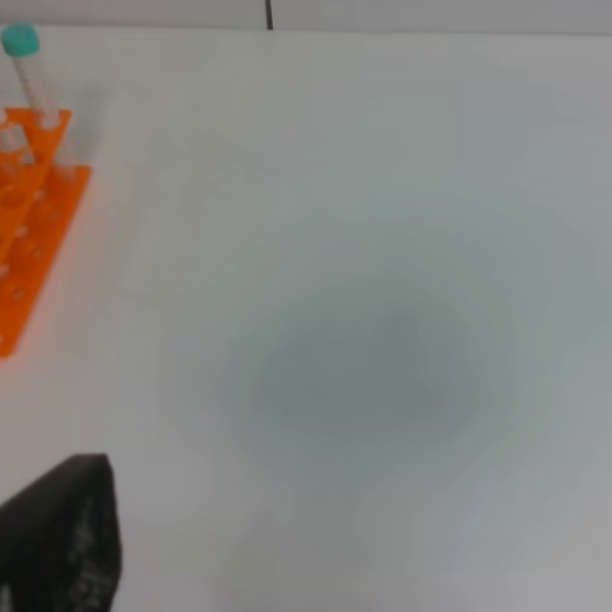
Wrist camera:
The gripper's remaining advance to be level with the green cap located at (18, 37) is 38.2 centimeters.
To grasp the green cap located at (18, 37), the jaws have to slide left.
